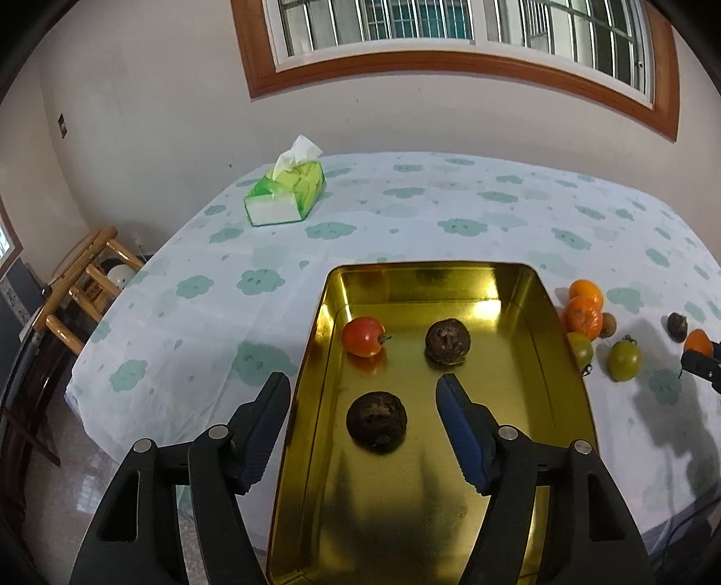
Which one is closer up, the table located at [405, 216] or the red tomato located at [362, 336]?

red tomato

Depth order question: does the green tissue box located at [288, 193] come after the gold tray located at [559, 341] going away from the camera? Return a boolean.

True

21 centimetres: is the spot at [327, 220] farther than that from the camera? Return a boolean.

True

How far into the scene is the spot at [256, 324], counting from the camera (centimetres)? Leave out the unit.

25.9

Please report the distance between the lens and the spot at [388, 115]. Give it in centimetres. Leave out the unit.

68.4

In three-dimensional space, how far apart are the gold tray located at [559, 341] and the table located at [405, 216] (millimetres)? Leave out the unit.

268

